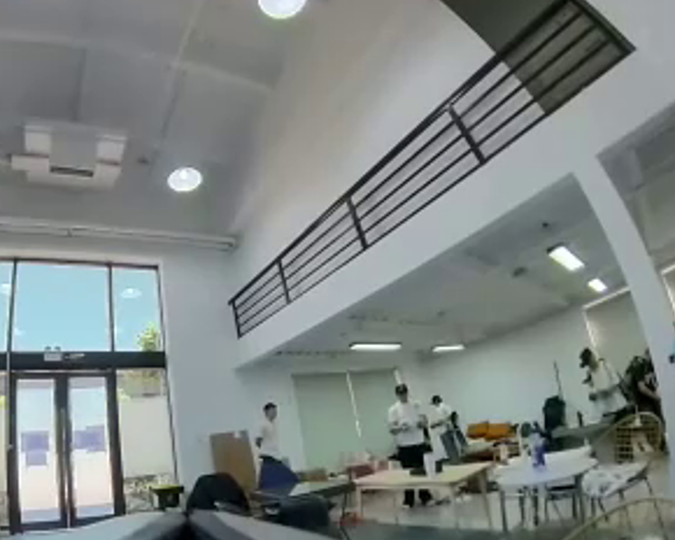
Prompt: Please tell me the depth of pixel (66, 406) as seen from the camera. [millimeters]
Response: Around 3531 mm.

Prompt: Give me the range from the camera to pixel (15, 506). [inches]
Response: The depth is 95.0 in.

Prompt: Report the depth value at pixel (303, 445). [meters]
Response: Somewhere near 5.332 m.

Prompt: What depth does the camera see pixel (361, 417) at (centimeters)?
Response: About 622.3 cm from the camera.

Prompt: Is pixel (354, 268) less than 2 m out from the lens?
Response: Nope.

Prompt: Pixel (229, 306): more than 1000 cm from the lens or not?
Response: Nope.

